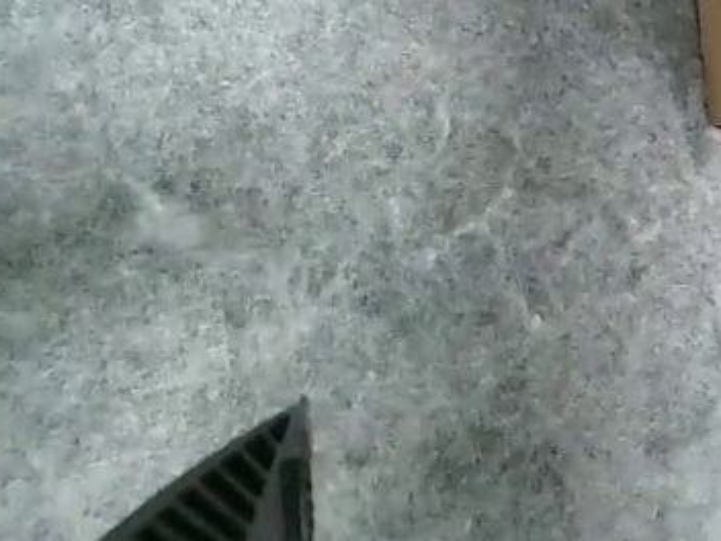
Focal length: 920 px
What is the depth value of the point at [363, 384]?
7.5 inches
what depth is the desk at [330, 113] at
8.0 inches
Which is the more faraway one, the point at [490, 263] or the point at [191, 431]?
The point at [490, 263]
